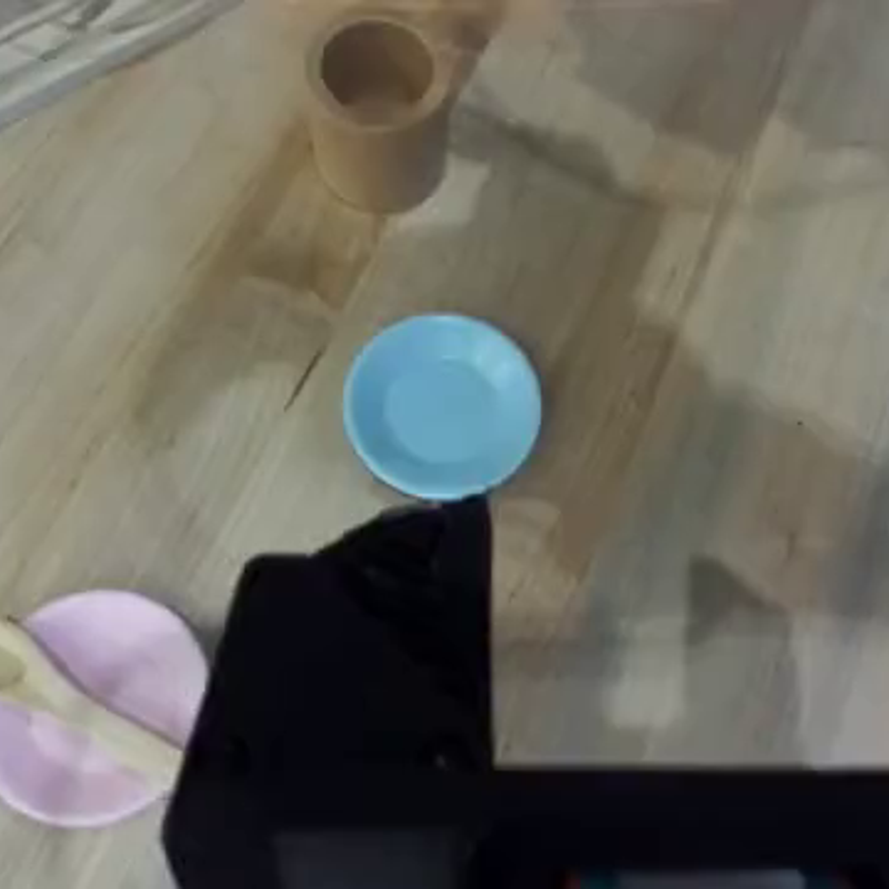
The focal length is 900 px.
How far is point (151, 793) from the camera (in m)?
0.306
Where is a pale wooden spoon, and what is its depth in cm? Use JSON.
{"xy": [3, 667], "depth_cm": 30.8}
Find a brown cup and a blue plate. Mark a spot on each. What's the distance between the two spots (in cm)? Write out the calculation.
Brown cup: at (379, 65), depth ≈ 37.5 cm
Blue plate: at (443, 383), depth ≈ 37.2 cm
Gap across the image ≈ 13.6 cm
Depth gap = 37.5 - 37.2 = 0.3 cm
Distance = √(gap across the image² + depth gap²) = √(13.6² + 0.3²) = 13.6 cm
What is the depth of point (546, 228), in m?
0.404
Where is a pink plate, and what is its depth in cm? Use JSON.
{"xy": [119, 643], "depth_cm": 32.2}
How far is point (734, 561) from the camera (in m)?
0.366
